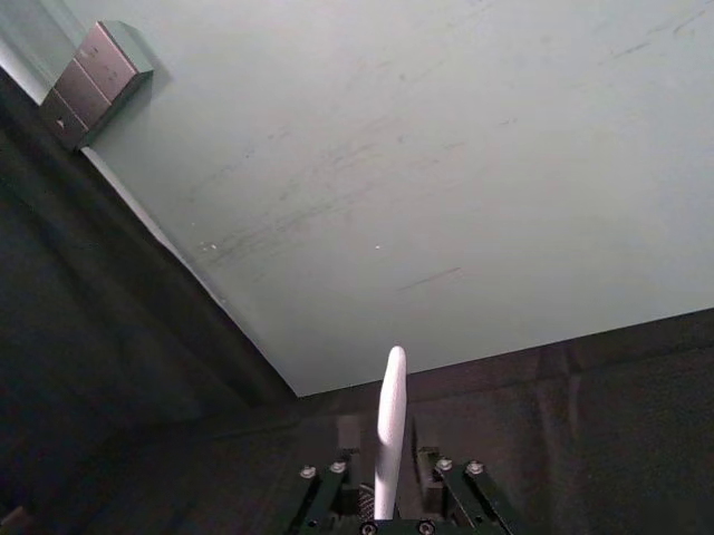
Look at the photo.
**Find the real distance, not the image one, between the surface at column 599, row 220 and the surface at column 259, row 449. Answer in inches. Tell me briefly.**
21.0 in or so.

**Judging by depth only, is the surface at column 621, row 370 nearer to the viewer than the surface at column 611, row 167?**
yep

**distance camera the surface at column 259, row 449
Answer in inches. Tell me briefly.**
19.6 in from the camera.

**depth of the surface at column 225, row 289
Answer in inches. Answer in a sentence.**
It's 37.0 in away.

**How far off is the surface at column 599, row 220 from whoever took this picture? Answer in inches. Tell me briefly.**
About 23.7 in from the camera.

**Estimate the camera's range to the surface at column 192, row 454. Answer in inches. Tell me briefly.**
23.1 in, roughly.

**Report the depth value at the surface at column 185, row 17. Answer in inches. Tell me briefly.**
25.2 in or so.

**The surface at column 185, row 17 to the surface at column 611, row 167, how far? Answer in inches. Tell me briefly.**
roughly 24.9 in

